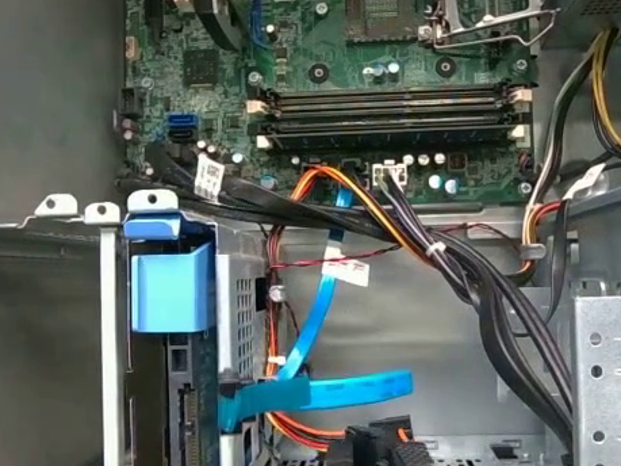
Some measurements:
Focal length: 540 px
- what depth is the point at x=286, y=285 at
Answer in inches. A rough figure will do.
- Estimated at 13 inches.
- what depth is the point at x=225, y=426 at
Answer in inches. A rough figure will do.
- Estimated at 7 inches.
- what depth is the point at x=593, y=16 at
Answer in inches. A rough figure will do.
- Estimated at 11 inches.
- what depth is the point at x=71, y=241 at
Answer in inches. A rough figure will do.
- Estimated at 11 inches.
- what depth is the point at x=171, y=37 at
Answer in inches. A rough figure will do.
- Estimated at 13 inches.
